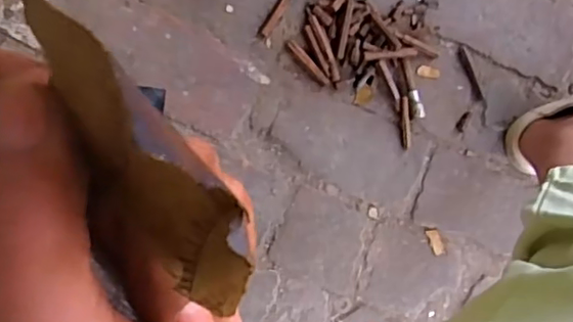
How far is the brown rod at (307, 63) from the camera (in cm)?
79.2
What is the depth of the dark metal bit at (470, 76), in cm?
83.2
